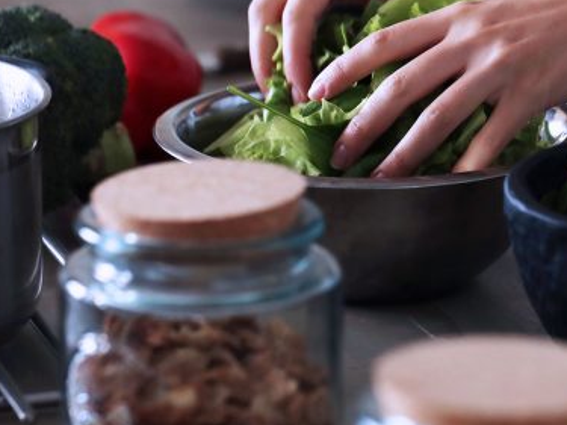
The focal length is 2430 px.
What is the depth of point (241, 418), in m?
1.002
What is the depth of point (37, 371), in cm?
120.2
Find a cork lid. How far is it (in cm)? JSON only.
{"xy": [501, 387], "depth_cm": 87.6}
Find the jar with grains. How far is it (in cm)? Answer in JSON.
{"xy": [204, 348], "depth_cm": 101.7}
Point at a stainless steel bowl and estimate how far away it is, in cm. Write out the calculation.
Pixel: (384, 210)
Endpoints: (154, 138), (505, 244)
Span in pixels = √((505 - 154)² + (244 - 138)²) = 367 px
Actual span ≈ 18.9 cm
Depth = focal length · actual span / span in pixels = 2430 · 18.9 / 367 = 125.1 cm
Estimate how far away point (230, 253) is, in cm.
99.3
